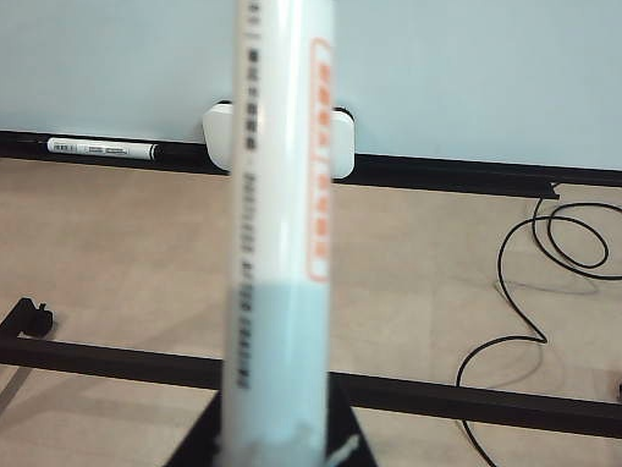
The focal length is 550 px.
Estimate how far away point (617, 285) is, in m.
1.193
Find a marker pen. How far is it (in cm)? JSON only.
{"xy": [284, 161], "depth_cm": 7.6}
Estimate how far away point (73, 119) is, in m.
0.521
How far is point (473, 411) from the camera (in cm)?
66.4
